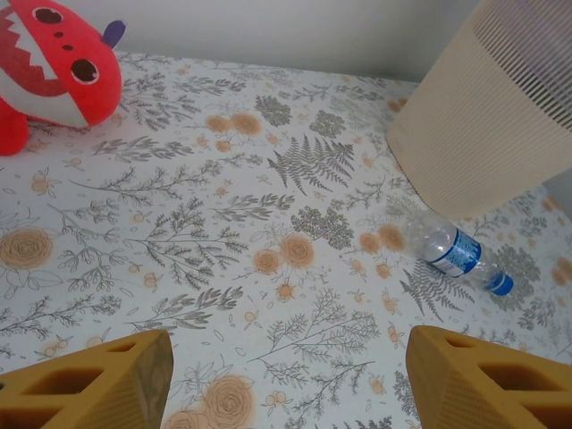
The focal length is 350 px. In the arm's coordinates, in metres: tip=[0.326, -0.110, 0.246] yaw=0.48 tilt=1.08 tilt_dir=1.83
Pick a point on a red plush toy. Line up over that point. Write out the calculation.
Red plush toy: pixel (60, 73)
Where the gripper would land: (180, 414)
Offset right in the picture ≈ -0.157 m
Offset up in the picture ≈ 0.260 m
Picture right, in the arm's axes = (cos(yaw), sin(yaw)) = (cos(0.48), sin(0.48)) = (0.887, 0.462)
Picture up, in the arm's axes = (-sin(yaw), cos(yaw)) = (-0.462, 0.887)
Move = offset right · picture right + offset up · picture up = -0.157 · (0.887, 0.462) + 0.260 · (-0.462, 0.887) = (-0.259, 0.158) m
Goal = tip + move = (0.326, -0.110) + (-0.259, 0.158) = (0.067, 0.048) m
Distance to move = √((-0.259)² + 0.158²) = 0.303 m
Already lined up (within 0.02 m)? 0.303 ≥ 0.02, so no
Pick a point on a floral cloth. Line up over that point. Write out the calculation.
Floral cloth: pixel (225, 214)
Where the gripper would land: (180, 414)
Offset right in the picture ≈ 0.020 m
Offset up in the picture ≈ 0.197 m
Picture right, in the arm's axes = (cos(yaw), sin(yaw)) = (cos(0.48), sin(0.48)) = (0.887, 0.462)
Picture up, in the arm's axes = (-sin(yaw), cos(yaw)) = (-0.462, 0.887)
Move = offset right · picture right + offset up · picture up = 0.020 · (0.887, 0.462) + 0.197 · (-0.462, 0.887) = (-0.073, 0.184) m
Goal = tip + move = (0.326, -0.110) + (-0.073, 0.184) = (0.253, 0.074) m
Distance to move = √((-0.073)² + 0.184²) = 0.198 m
Already lined up (within 0.02 m)? 0.198 ≥ 0.02, so no
